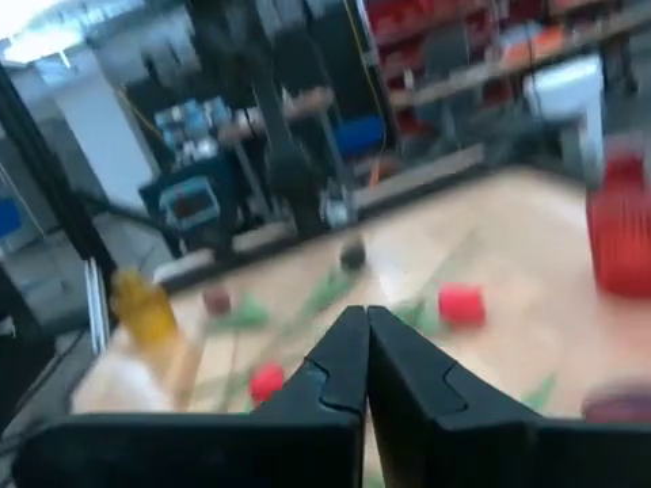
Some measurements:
(1) Measured from the camera, is the spot at pixel (421, 382) farther than the spot at pixel (113, 125)? Write 1 for yes and 0 for no.
Solution: 0
(2) Given the spot at pixel (483, 330) and the spot at pixel (259, 282), return the one farther from the camera.
Solution: spot at pixel (259, 282)
(3) is the spot at pixel (410, 247) further away than 60 inches from cam
Write 1 for yes and 0 for no.
Solution: 0
